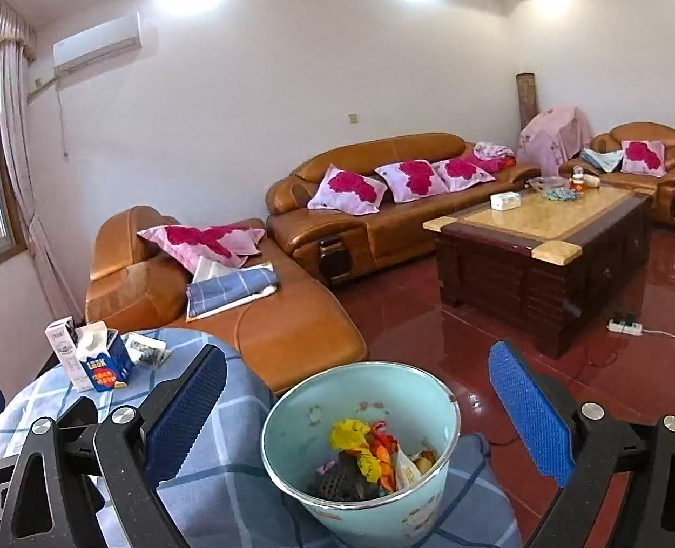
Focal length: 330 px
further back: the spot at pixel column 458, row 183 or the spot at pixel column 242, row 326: The spot at pixel column 458, row 183
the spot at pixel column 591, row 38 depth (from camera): 2.16 meters
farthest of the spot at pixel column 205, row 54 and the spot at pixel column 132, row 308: The spot at pixel column 205, row 54
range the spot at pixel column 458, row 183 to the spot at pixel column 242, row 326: 2.08 meters
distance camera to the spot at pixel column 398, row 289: 1.98 meters
